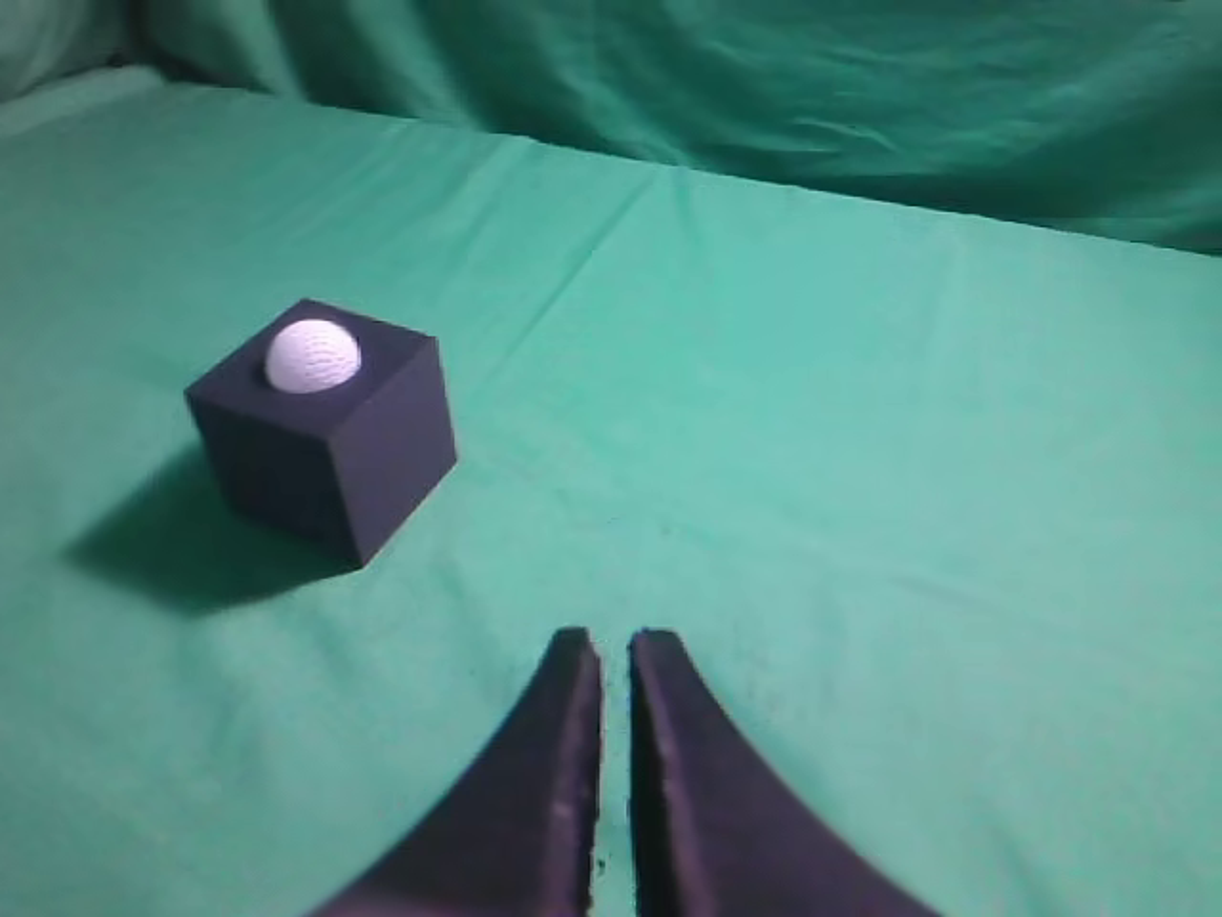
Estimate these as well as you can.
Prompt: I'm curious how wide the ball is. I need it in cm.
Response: 4.0 centimeters

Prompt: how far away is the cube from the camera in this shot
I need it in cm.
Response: 39.4 centimeters

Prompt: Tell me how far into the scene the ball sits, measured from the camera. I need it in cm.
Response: 41.7 centimeters

